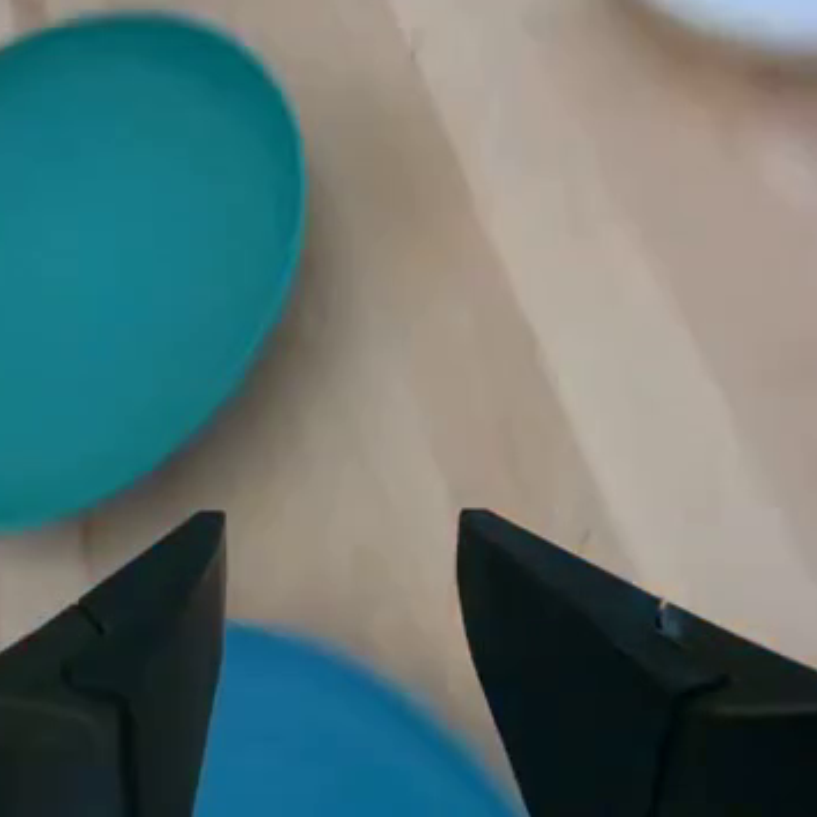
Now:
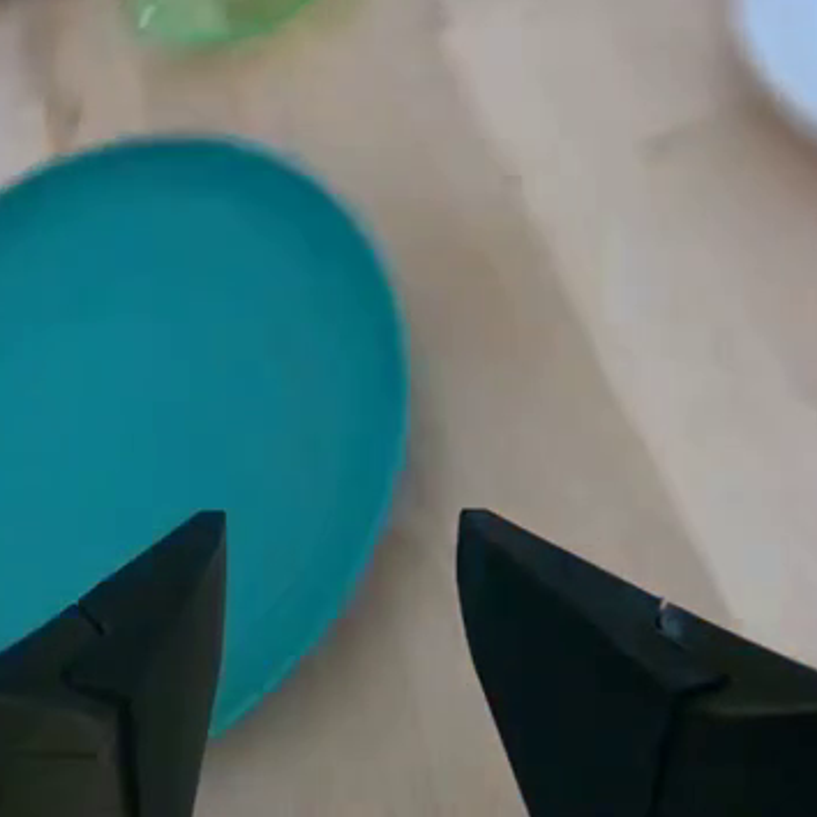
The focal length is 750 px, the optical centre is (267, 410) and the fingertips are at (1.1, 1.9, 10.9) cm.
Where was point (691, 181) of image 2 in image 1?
[563, 51]
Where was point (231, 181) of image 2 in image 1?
[176, 56]
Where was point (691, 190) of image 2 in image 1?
[562, 58]
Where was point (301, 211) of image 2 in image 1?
[235, 84]
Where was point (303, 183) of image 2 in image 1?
[239, 56]
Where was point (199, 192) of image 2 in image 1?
[147, 60]
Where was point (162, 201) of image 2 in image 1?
[114, 68]
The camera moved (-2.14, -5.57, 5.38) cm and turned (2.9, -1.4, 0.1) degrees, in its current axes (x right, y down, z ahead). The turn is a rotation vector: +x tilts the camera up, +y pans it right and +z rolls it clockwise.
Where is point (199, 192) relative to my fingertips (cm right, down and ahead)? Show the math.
In image 1: (147, 60)
Lens distortion: small
Corrected for the turn = (147, 60) rotated by (-2.9, 1.4, -0.1) degrees = (168, 107)
Parallax in y = 107 - 192 = -85 px
Pixels from centre = 107 - 410 = -303 px
Depth = (focal length * move down - pixels from centre * move ahead) / parallax = (750 * (-5.57) - (-303) * 5.38) / (-85) = (-4177.5 - (-1630.14)) / (-85) = -2547.36 / (-85) = 30.0 cm
Right of the camera = (x - centre x) * depth / focal length = (199 - 267) * 30.0 / 750 = -2.7 cm
Down from the camera = (y - centre y) * depth / focal length = (192 - 410) * 30.0 / 750 = -8.7 cm
Offset = (right, down, depth) - fingertips = (-2.7, -8.7, 30.0) - (1.1, 1.9, 10.9) = (-3.8, -10.6, 19.1) cm
Between the fingers? no
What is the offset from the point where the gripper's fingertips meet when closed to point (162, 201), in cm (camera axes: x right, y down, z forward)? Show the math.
In image 1: (114, 68)
Lens distortion: small
Corrected for the turn = (114, 68) rotated by (-2.9, 1.4, -0.1) degrees = (135, 115)
Parallax in y = 115 - 201 = -86 px
Pixels from centre = 115 - 410 = -295 px
Depth = (focal length * move down - pixels from centre * move ahead) / parallax = (750 * (-5.57) - (-295) * 5.38) / (-86) = (-4177.5 - (-1587.1)) / (-86) = -2590.4 / (-86) = 30.1 cm
Right of the camera = (x - centre x) * depth / focal length = (162 - 267) * 30.1 / 750 = -4.2 cm
Down from the camera = (y - centre y) * depth / focal length = (201 - 410) * 30.1 / 750 = -8.4 cm
Offset = (right, down, depth) - fingertips = (-4.2, -8.4, 30.1) - (1.1, 1.9, 10.9) = (-5.3, -10.3, 19.2) cm
Between the fingers? no
